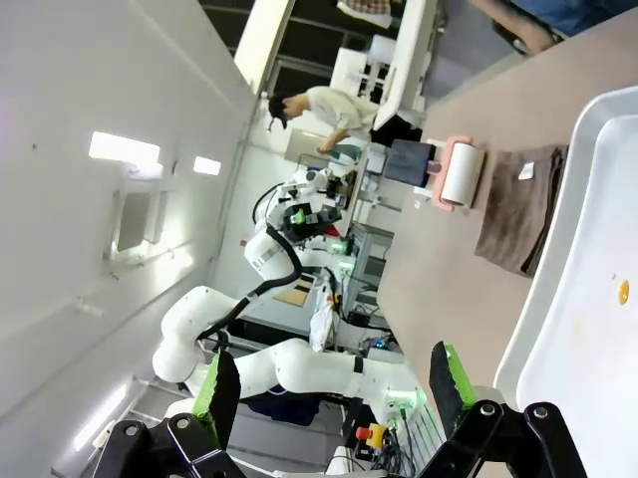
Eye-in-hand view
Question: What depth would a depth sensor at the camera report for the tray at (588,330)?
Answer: 0.9 feet

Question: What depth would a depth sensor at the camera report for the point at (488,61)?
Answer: 8.2 feet

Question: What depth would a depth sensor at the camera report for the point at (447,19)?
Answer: 12.7 feet

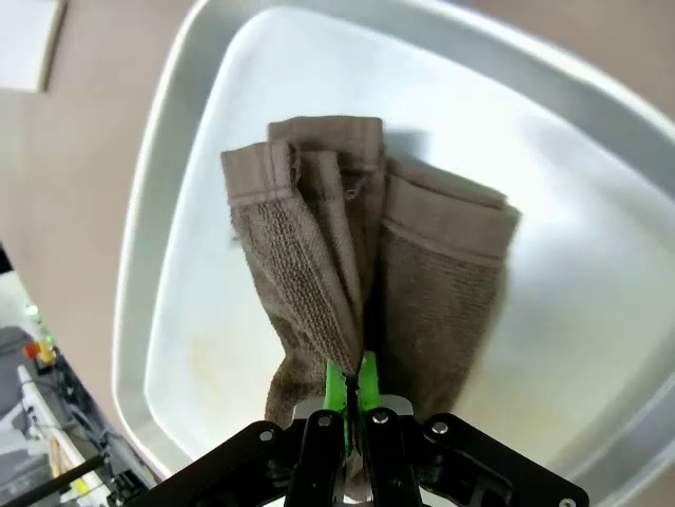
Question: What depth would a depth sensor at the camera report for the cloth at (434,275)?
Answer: 0.4 feet

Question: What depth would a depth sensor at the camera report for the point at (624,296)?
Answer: 0.4 feet

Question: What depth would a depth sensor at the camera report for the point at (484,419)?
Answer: 0.5 feet

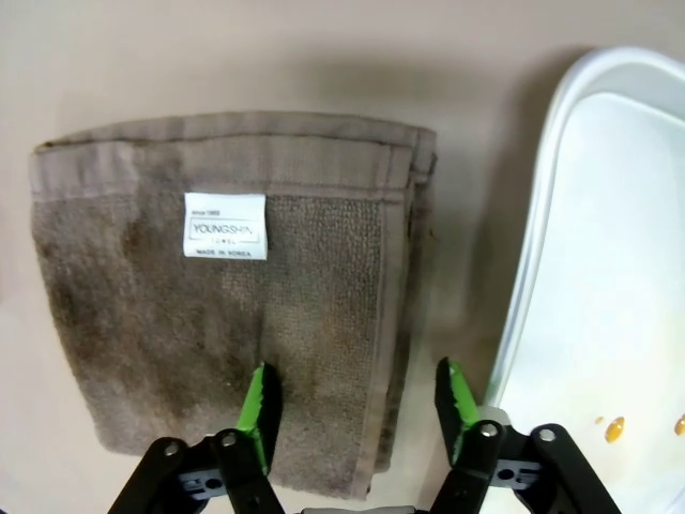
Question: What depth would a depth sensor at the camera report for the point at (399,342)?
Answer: 0.5 feet

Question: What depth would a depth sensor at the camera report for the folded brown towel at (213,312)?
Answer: 0.5 feet

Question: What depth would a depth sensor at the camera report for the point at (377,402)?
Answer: 0.5 feet

